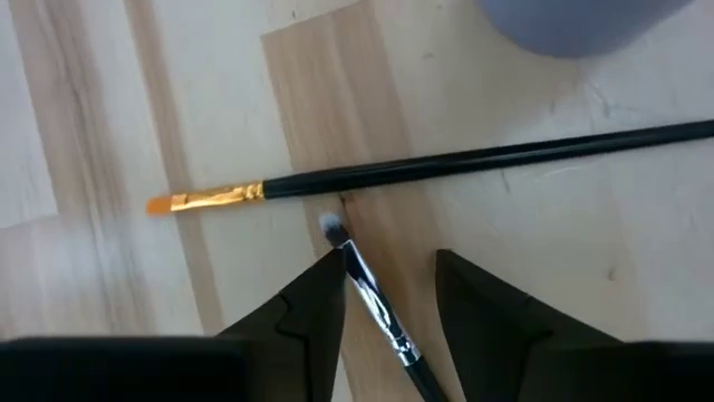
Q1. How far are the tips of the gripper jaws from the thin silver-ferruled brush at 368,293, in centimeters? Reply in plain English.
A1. Right now, the thin silver-ferruled brush at 368,293 is 1.3 centimeters from the gripper tips.

